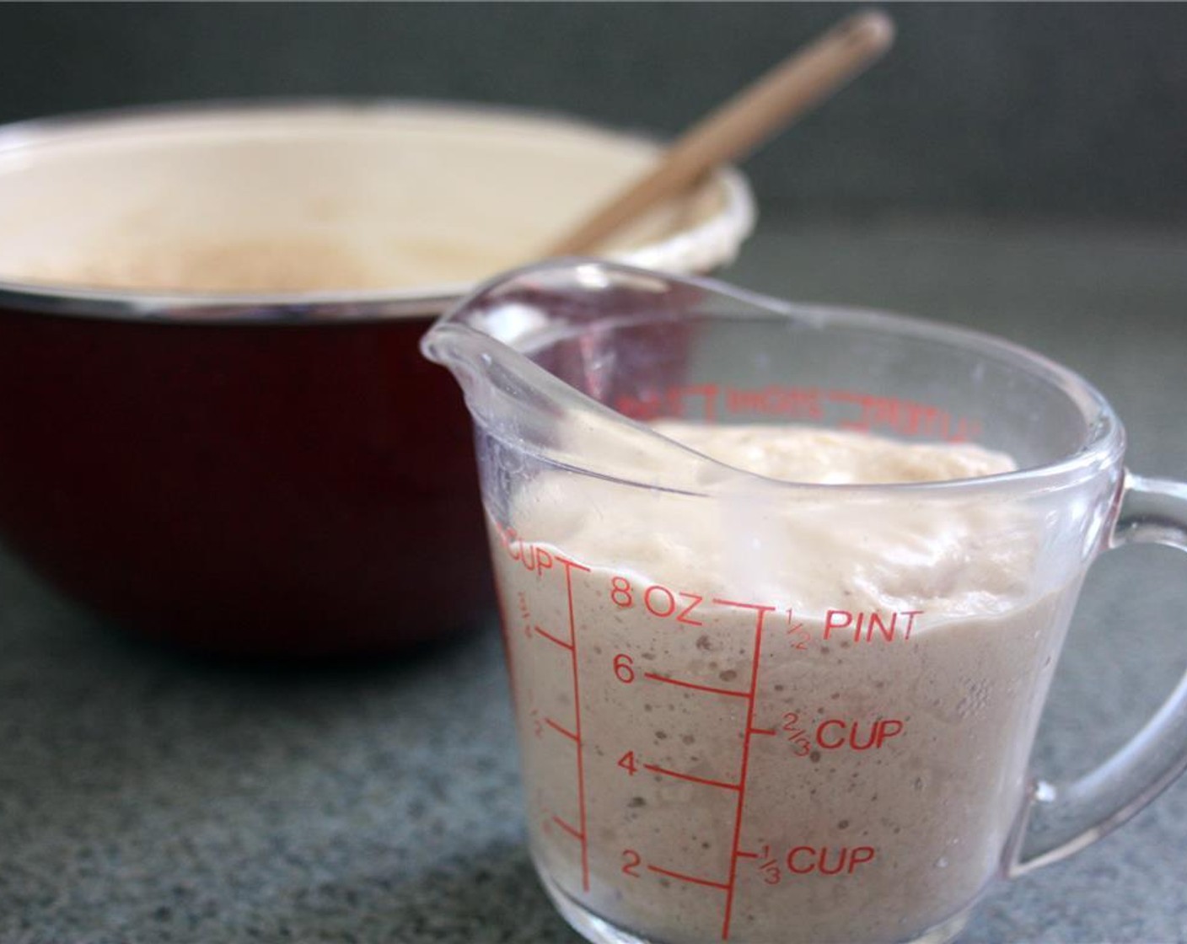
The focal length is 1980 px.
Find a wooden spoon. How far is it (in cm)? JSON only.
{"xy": [742, 122], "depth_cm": 54.3}
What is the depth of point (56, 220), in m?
0.594
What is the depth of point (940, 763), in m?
0.393
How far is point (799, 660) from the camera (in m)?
0.379
